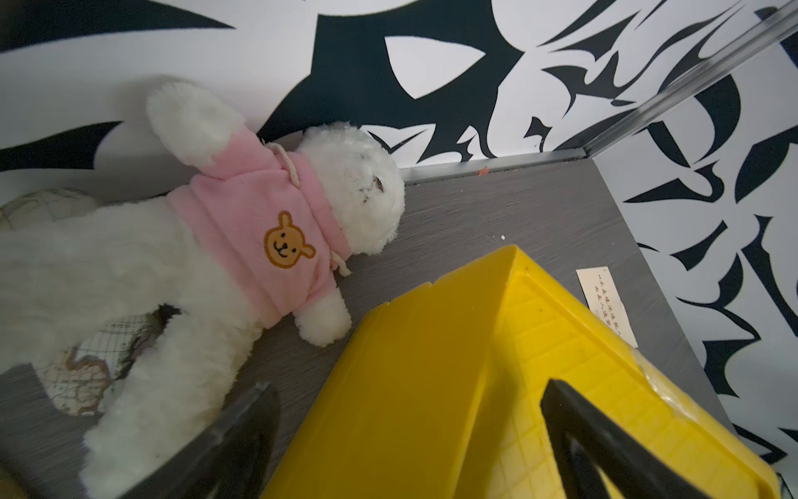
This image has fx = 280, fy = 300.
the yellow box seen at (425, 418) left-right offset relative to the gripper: right: 7 millimeters
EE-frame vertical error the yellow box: down: 13 millimeters
